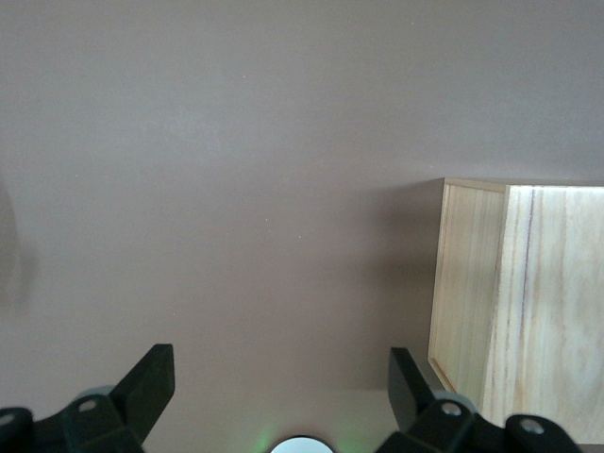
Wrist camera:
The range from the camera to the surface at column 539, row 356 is 46.4 centimetres.
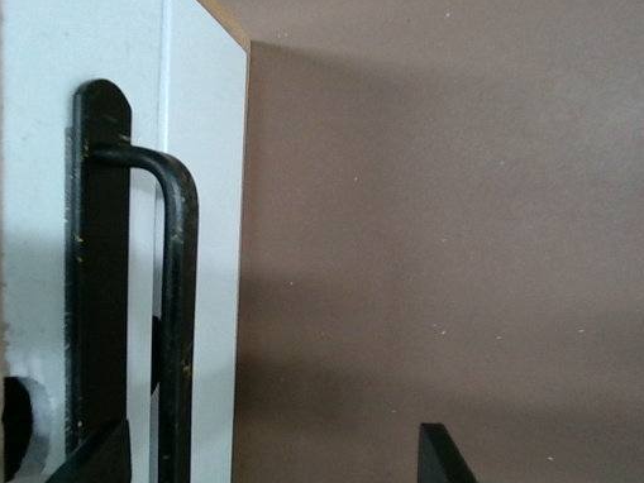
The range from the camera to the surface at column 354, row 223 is 30.4 centimetres.
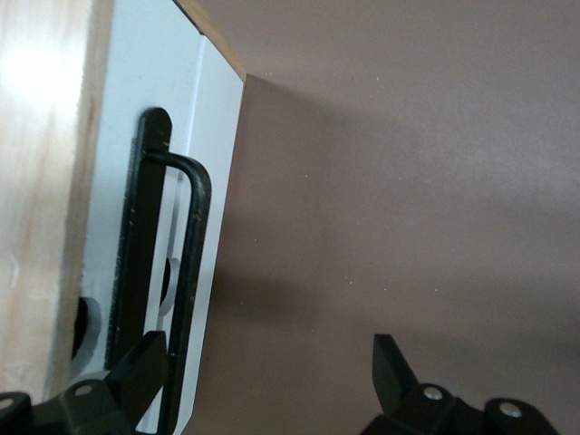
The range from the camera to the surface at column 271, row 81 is 32.0 centimetres.
